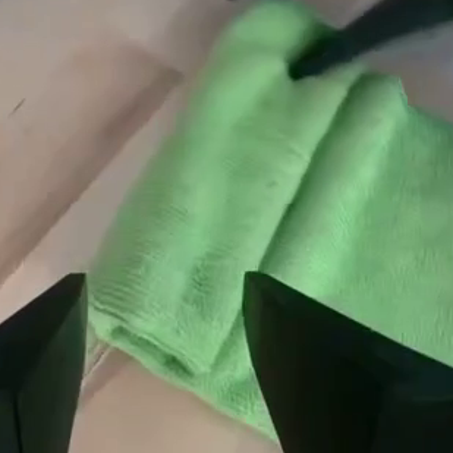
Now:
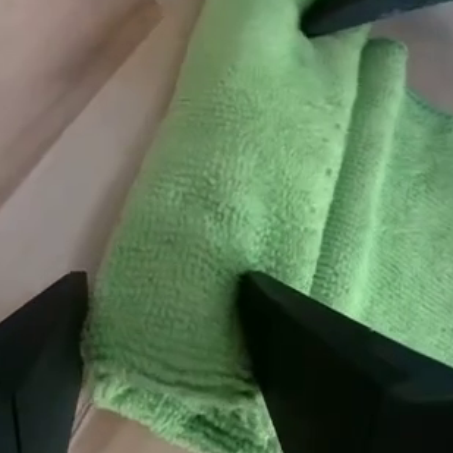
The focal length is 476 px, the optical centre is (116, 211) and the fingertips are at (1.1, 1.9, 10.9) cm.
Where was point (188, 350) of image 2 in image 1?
[156, 309]
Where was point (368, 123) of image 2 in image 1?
[340, 148]
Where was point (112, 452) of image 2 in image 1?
[119, 378]
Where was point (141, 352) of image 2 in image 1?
[125, 307]
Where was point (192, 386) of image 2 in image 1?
[163, 336]
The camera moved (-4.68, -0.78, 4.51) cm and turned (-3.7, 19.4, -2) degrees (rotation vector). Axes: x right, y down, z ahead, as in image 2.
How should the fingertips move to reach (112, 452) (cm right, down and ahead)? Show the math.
Same point in image 1: (119, 378)
Lens distortion: small
With the camera's turn undone = (119, 378) rotated by (3.7, -19.4, 2) degrees = (-52, 350)
Shift in x = -52 - 112 = -164 px
Pixels from centre = -52 - 116 = -168 px
Depth = (focal length · move right - pixels from centre · move ahead) / shift = (476 · (-4.68) - (-168) · 4.51) / (-164) = (-2227.68 - (-757.68)) / (-164) = -1470 / (-164) = 9.0 cm
Right of the camera = (x - centre x) · depth / focal length = (112 - 116) · 9.0 / 476 = -0.1 cm
Down from the camera = (y - centre y) · depth / focal length = (452 - 211) · 9.0 / 476 = 4.6 cm
From the fingertips = (right, down, depth) - fingertips = (-0.1, 4.6, 9.0) - (1.1, 1.9, 10.9) = (-1.2, 2.7, -1.9) cm
If I closed now, would that point be between the fingertips? no
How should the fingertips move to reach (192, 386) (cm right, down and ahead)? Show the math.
Same point in image 1: (163, 336)
Lens distortion: small
With the camera's turn undone = (163, 336) rotated by (3.7, -19.4, 2) degrees = (-4, 305)
Shift in x = -4 - 192 = -196 px
Pixels from centre = -4 - 116 = -120 px
Depth = (focal length · move right - pixels from centre · move ahead) / shift = (476 · (-4.68) - (-120) · 4.51) / (-196) = (-2227.68 - (-541.2)) / (-196) = -1686.48 / (-196) = 8.6 cm
Right of the camera = (x - centre x) · depth / focal length = (192 - 116) · 8.6 / 476 = 1.4 cm
Down from the camera = (y - centre y) · depth / focal length = (386 - 211) · 8.6 / 476 = 3.2 cm
From the fingertips = (right, down, depth) - fingertips = (1.4, 3.2, 8.6) - (1.1, 1.9, 10.9) = (0.3, 1.3, -2.3) cm
If I closed now, would that point be between the fingertips? maybe
